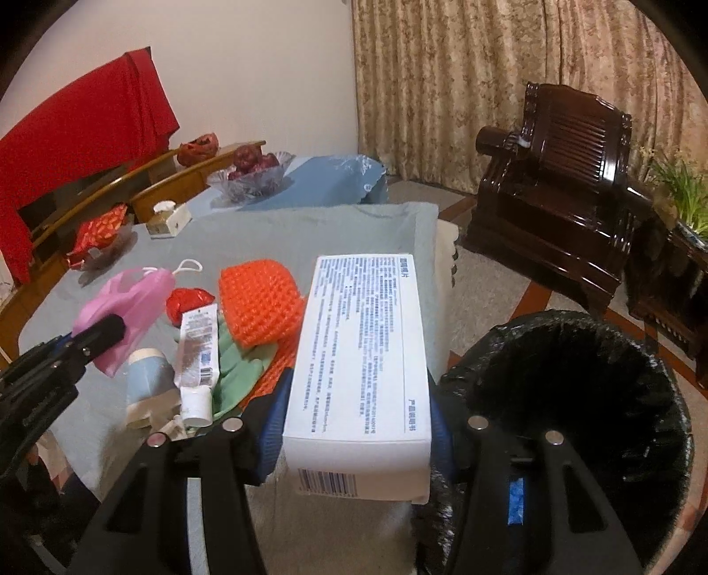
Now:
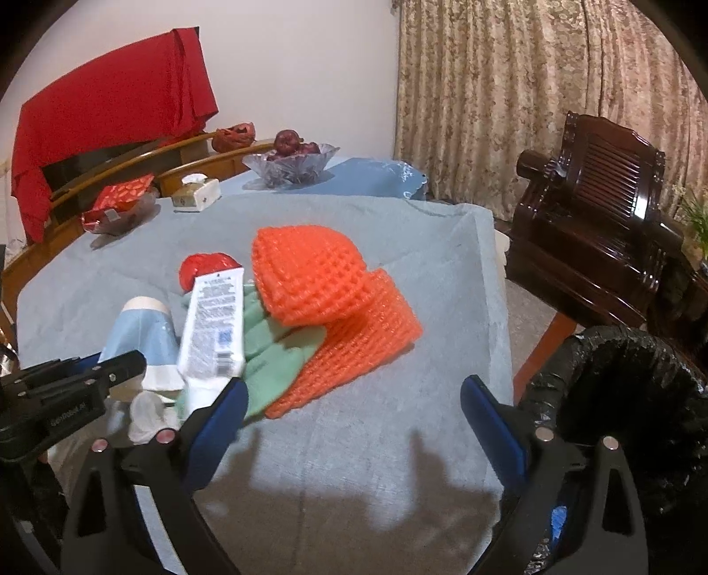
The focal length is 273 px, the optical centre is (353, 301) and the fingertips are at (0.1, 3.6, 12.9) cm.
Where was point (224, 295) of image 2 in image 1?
[204, 326]
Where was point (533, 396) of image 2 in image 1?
[446, 387]
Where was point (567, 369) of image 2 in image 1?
[482, 360]
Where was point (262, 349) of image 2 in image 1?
[234, 366]
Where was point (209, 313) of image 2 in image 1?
[194, 340]
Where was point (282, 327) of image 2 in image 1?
[243, 348]
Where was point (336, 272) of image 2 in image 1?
[275, 303]
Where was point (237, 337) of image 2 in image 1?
[214, 357]
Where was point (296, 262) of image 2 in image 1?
[247, 298]
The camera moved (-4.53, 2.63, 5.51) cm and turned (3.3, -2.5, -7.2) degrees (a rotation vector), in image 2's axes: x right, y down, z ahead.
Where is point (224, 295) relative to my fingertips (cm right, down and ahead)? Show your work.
Same point in image 1: (204, 326)
Lens distortion: large, but it mostly cancels out here
Without the rotation = (204, 326) rotated by (-3.3, 2.5, 7.2) degrees = (216, 323)
Parallax in y = 323 − 295 = 28 px
Pixels from centre = 323 − 301 = 22 px
Depth = (focal length × move down − pixels from centre × move ahead) ÷ parallax = (273 × 2.63 − 22 × 5.51) ÷ 28 = (717.99 − 121.22) ÷ 28 = 596.77 ÷ 28 = 21.3 cm
Right of the camera ≈ -11.0 cm
Down from the camera ≈ -0.6 cm
From the fingertips = (right, down, depth) − fingertips = (-11.0, -0.6, 21.3) − (0.1, 3.6, 12.9) = (-11.1, -4.2, 8.4) cm
If I closed now, would that point be between the fingertips? no
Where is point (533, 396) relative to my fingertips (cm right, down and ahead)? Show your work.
Same point in image 1: (446, 387)
Lens distortion: too large to triangulate
Estimated depth ≈ 14.2 cm
Right of the camera ≈ 11.7 cm
Down from the camera ≈ 6.2 cm
From the fingertips = (right, down, depth) − fingertips = (11.7, 6.2, 14.2) − (0.1, 3.6, 12.9) = (11.6, 2.6, 1.3) cm
If I closed now, would that point be between the fingertips? no
